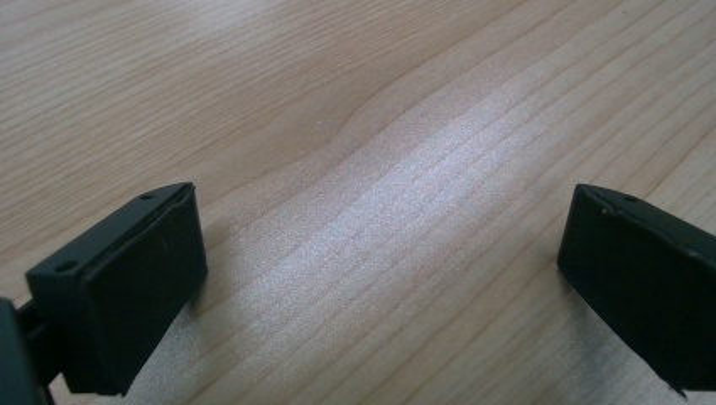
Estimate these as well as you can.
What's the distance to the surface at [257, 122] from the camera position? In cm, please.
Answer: 11
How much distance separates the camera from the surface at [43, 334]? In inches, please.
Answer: 2
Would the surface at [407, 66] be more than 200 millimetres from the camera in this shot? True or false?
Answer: false
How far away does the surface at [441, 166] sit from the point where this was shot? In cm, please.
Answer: 11
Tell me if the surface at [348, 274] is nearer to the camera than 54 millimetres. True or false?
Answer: false
